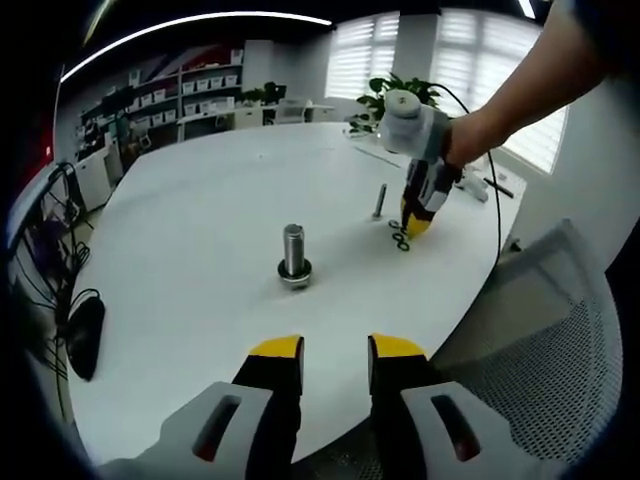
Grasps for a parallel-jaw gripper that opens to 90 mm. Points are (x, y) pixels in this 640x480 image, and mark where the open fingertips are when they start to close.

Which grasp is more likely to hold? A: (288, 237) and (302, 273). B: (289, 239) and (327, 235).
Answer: A

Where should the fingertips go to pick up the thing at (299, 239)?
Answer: [[261, 254], [326, 255]]

